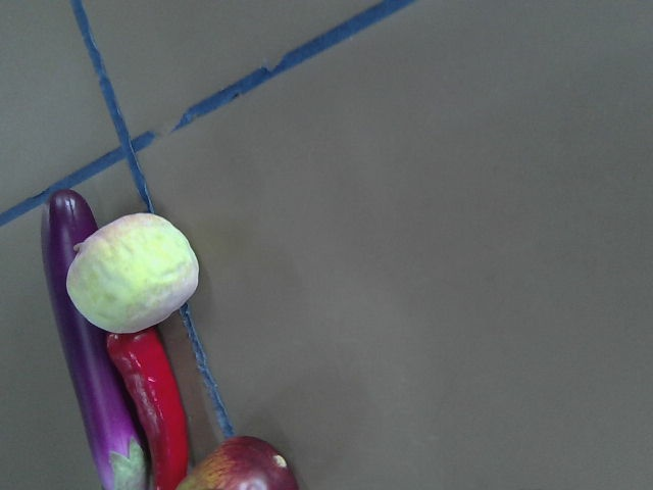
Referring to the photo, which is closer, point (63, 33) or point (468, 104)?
point (468, 104)

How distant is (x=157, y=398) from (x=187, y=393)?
2.4 centimetres

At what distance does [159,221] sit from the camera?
0.316 meters

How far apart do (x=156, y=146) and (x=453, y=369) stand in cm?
25.6

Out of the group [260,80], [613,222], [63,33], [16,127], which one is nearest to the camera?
[613,222]

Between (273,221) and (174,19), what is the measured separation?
0.158m

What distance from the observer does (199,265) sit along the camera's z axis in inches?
13.44

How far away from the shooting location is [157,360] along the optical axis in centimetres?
34.2

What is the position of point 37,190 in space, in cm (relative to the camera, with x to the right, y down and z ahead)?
(-24.0, -4.4, 38.9)

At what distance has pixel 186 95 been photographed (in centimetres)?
33.2

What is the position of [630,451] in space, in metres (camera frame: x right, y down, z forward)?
(0.167, 0.115, 0.258)

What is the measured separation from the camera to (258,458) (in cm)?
29.5

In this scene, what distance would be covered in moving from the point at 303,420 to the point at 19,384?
10.77 inches

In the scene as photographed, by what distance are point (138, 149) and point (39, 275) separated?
0.149 m

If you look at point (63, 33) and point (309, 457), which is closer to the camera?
point (309, 457)

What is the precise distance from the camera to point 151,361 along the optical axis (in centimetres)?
33.9

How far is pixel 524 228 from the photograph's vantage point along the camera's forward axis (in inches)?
10.47

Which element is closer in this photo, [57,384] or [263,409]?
[263,409]

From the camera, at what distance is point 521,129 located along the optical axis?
262mm

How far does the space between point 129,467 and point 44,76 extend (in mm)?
309

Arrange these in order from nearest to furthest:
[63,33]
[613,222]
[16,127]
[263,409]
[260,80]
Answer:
[613,222] < [260,80] < [263,409] < [63,33] < [16,127]

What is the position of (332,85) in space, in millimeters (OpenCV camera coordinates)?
(3, -99, 296)

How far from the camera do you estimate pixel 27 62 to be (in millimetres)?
381
